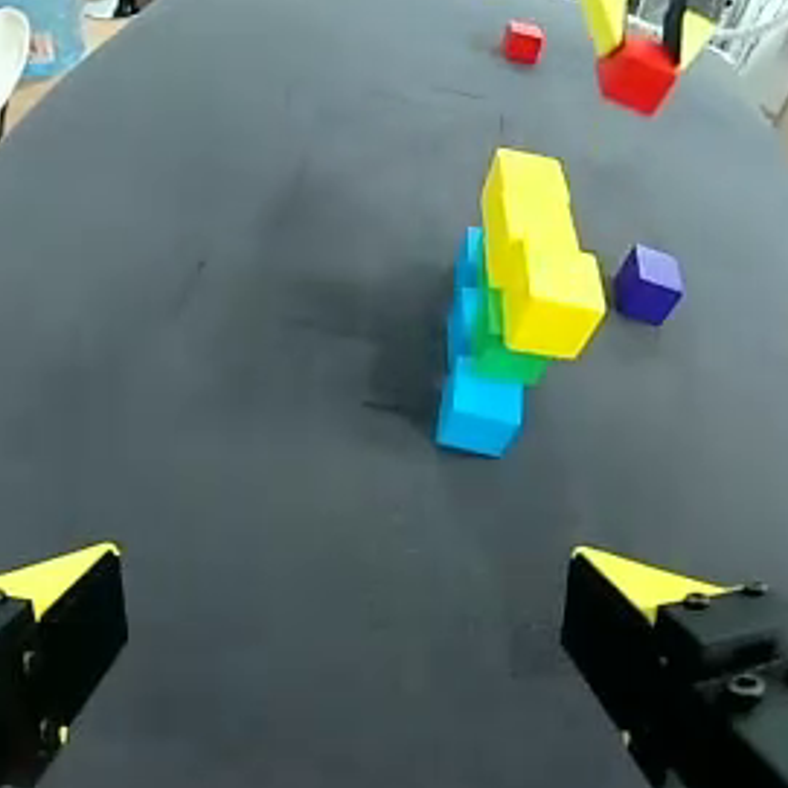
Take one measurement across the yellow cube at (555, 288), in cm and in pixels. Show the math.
True size ≈ 4.1 cm
Endpoints: (541, 356), (564, 251)
Size in the image = √((564 - 541)² + (356 - 251)²) = 107 px
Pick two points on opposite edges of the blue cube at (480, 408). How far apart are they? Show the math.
True size ≈ 3.5 cm
Endpoints: (441, 399), (520, 419)
Size in the image = √((520 - 441)² + (419 - 399)²) = 81 px
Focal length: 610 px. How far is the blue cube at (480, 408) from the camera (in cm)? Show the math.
Depth = focal length · true size / size in the image = 610 · 3.5 / 81 = 26.4 cm
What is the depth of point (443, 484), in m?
0.259
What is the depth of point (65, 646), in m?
0.078
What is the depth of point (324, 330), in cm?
30.4
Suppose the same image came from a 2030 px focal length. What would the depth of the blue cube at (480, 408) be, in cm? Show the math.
Depth = focal length · true size / size in the image = 2030 · 3.5 / 81 = 87.7 cm
